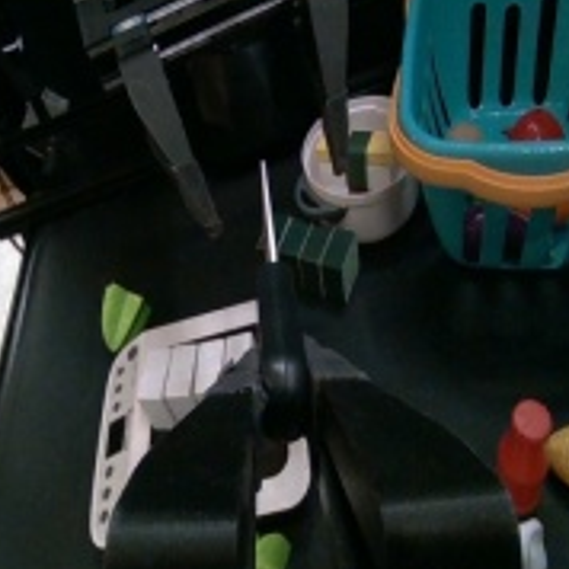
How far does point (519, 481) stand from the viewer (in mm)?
325

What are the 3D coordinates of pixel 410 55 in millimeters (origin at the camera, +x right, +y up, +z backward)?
(101, 137, -414)

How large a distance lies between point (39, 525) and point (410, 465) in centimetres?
42.7

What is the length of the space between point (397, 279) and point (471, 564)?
0.41 m

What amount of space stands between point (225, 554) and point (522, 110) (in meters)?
0.56

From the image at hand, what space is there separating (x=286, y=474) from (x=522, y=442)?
159mm

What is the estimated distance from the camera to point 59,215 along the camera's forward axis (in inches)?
25.83

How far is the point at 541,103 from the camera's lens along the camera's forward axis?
0.53 m

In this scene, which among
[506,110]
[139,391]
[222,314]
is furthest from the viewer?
[506,110]

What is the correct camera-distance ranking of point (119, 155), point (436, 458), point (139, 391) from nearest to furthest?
point (436, 458), point (139, 391), point (119, 155)

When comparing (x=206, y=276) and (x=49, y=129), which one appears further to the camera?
(x=49, y=129)

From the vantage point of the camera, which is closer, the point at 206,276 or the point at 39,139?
the point at 206,276

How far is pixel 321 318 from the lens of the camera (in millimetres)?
469

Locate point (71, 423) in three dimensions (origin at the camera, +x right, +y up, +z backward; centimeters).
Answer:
(-20.5, -10.0, -46.8)

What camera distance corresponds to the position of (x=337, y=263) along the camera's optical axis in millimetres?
446

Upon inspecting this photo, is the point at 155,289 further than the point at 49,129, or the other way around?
the point at 49,129

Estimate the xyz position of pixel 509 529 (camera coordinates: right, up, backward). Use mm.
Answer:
(32, -26, -73)

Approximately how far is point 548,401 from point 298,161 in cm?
32.4

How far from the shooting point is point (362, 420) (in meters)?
0.10

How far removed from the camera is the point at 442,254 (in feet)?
1.56

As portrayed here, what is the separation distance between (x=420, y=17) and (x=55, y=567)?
468 millimetres

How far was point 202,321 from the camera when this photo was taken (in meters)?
0.46

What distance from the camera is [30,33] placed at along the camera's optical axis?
0.71 meters
